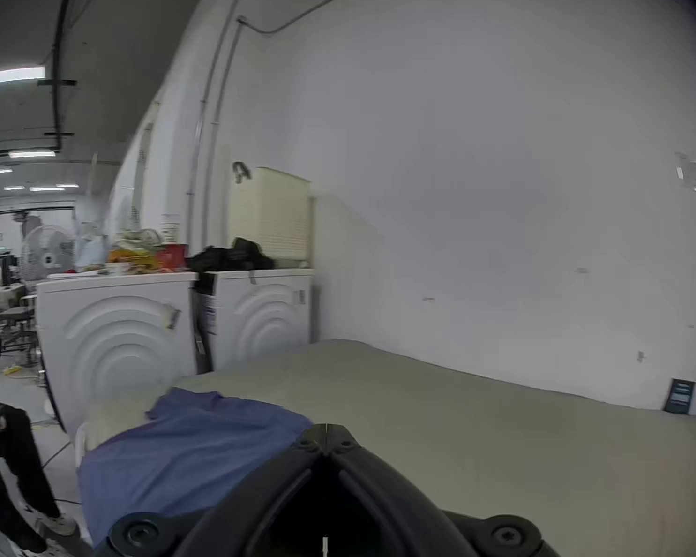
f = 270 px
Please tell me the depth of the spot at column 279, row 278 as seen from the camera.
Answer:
Estimated at 1.188 m.
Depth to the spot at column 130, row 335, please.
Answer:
Approximately 0.649 m.
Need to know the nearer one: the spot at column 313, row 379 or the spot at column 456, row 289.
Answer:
The spot at column 313, row 379, by the look of it.
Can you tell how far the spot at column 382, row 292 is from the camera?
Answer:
About 1.286 m.
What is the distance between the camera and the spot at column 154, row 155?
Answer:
About 1.719 m.
